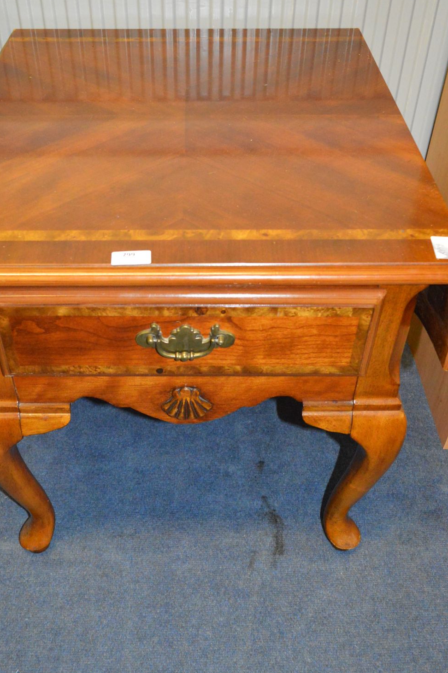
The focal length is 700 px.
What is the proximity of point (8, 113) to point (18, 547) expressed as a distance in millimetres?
826

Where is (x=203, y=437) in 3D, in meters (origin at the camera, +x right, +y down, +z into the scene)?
(-0.05, 0.23, 1.60)

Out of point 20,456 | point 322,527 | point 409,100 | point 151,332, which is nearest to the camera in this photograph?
point 151,332

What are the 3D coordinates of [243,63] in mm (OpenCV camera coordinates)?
(36, -532, 1378)

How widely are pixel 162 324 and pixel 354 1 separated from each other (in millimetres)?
1059

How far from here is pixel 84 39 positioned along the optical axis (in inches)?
57.2

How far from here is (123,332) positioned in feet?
3.20

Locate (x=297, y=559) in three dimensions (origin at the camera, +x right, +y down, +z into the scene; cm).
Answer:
(14, 44, 136)

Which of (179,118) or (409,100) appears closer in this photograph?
(179,118)

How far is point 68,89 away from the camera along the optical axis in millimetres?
1294

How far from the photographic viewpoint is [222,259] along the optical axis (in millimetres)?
915

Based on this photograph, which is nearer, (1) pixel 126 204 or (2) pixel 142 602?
(1) pixel 126 204

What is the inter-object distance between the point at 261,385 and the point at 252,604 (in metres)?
0.48

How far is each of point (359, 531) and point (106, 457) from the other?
0.57m

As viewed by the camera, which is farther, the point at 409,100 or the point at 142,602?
the point at 409,100

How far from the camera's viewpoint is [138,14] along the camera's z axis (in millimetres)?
1621

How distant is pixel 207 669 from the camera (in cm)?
120

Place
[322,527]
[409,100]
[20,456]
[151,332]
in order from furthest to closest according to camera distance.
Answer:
[409,100], [322,527], [20,456], [151,332]

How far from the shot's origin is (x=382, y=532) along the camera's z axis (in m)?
1.41

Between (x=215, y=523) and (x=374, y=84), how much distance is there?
91 centimetres

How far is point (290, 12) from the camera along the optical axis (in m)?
1.63

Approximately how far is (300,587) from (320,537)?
0.39 ft

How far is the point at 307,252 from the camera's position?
93 cm
